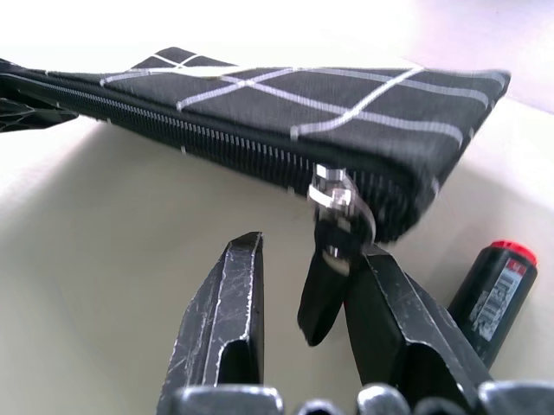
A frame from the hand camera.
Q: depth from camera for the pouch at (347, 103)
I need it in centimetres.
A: roughly 10 centimetres
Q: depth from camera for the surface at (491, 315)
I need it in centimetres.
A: roughly 12 centimetres
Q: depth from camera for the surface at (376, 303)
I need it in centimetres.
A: roughly 7 centimetres
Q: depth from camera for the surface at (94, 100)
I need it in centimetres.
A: roughly 11 centimetres
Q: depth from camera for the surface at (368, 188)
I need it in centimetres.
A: roughly 7 centimetres
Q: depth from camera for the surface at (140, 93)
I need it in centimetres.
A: roughly 10 centimetres
